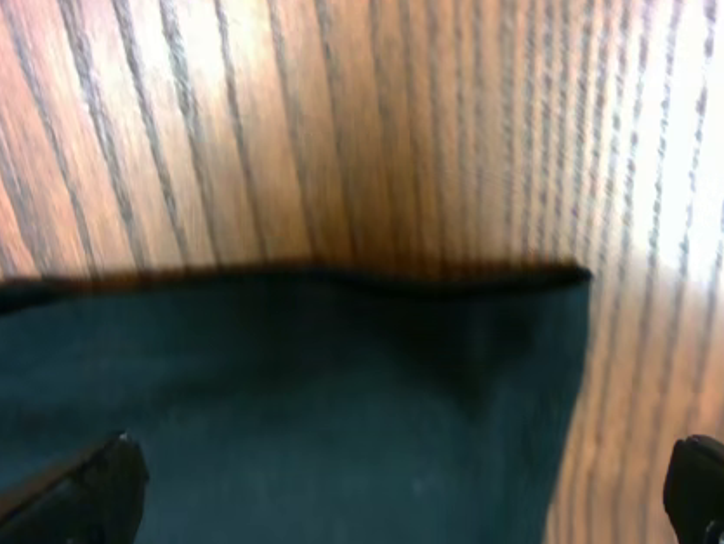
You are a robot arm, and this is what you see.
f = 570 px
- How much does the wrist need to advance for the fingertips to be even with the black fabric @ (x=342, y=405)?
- approximately 4.8 cm
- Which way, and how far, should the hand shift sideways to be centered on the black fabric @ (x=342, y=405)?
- 1.7 cm left
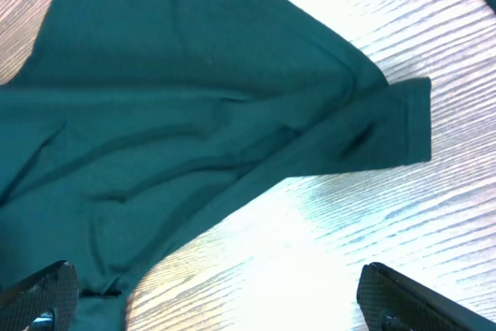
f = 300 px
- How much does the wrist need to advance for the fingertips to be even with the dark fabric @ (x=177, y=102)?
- approximately 24.6 cm
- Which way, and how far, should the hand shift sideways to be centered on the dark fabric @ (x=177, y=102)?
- 4.3 cm left
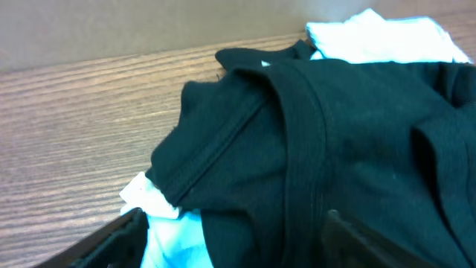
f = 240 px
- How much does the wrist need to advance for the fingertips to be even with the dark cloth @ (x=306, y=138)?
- approximately 3.0 cm
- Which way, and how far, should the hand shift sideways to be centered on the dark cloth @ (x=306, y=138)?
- 3.3 cm right
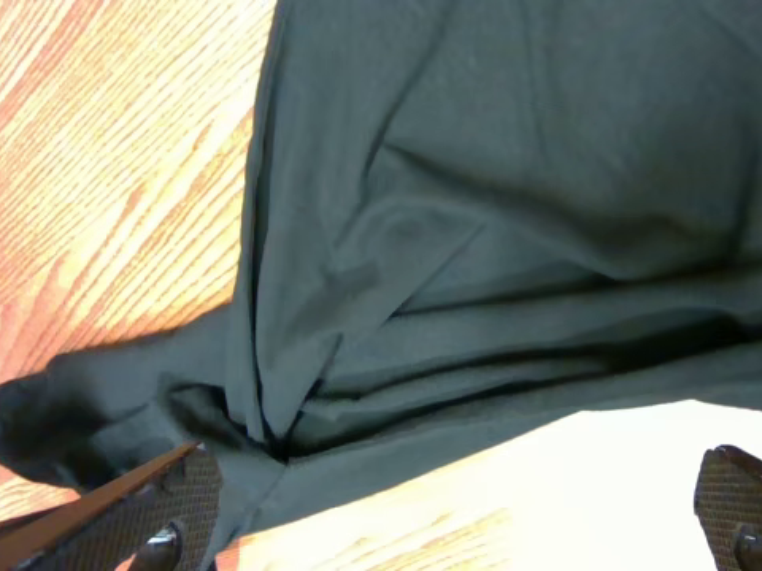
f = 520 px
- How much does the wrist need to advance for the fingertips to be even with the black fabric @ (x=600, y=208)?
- approximately 16.5 cm
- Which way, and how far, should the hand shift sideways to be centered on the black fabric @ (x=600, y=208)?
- 6.7 cm right
